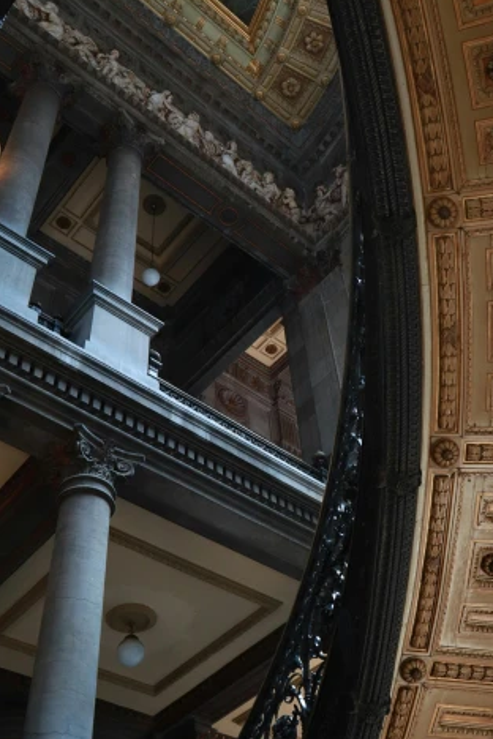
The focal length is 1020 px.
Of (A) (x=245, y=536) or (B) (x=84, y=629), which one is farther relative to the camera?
(A) (x=245, y=536)

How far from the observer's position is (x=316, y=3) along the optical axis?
1401 centimetres

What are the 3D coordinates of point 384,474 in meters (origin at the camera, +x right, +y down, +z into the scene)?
(0.57, 0.44, 4.18)

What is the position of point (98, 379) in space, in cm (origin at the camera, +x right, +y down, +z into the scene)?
(-120, 9, 835)

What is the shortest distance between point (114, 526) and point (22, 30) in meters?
5.76

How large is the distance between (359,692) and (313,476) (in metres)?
6.12

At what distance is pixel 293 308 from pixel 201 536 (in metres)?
4.46

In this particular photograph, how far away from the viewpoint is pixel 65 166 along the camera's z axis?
1324 centimetres

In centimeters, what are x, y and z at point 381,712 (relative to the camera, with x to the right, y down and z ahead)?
(57, 144, 418)

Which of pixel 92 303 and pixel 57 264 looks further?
pixel 57 264

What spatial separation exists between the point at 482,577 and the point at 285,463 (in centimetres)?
552

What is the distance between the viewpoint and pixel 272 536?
30.8 feet

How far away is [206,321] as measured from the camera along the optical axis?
14393 mm

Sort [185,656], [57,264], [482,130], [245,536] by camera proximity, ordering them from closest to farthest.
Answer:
[482,130]
[245,536]
[185,656]
[57,264]

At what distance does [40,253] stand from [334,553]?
17.7 ft

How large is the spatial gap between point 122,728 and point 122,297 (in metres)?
5.04

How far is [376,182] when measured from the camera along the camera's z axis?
4013mm

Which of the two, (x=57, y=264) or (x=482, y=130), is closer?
(x=482, y=130)

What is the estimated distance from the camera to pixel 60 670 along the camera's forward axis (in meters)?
6.58

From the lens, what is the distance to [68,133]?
512 inches

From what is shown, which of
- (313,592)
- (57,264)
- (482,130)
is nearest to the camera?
(482,130)

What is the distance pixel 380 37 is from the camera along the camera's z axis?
12.6 ft

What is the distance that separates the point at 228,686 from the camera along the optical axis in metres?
11.1
